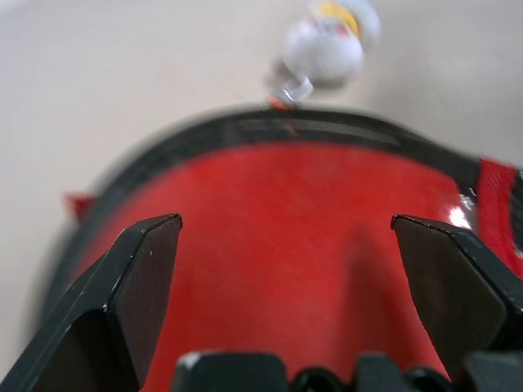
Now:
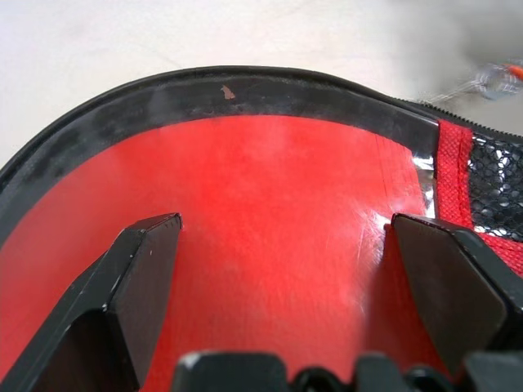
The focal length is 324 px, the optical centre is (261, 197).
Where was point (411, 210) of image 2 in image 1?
hidden
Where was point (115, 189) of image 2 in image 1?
[191, 198]
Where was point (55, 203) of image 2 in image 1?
[144, 206]
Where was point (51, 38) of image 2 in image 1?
[146, 82]
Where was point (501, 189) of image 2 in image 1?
out of view
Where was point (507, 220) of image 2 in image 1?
out of view
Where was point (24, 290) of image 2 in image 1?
hidden
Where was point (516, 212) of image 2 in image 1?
out of view
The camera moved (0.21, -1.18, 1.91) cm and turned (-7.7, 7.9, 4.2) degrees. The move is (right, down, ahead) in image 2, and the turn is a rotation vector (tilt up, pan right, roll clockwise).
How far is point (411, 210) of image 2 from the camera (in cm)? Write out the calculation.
Match in image 1: hidden, so can't triangulate
Depth by eye ~ 10.9 cm
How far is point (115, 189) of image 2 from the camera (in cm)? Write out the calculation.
Match in image 1: (191, 198)
Lens distortion: small
Without the rotation = (191, 198) rotated by (7.7, -7.9, -4.2) degrees = (140, 160)
Parallax in y = 160 - 189 = -29 px
Pixels from centre = 160 - 197 = -37 px
Depth = (focal length * move down - pixels from centre * move ahead) / parallax = (324 * (-1.18) - (-37) * 1.91) / (-29) = (-382.32 - (-70.67)) / (-29) = -311.65 / (-29) = 10.7 cm
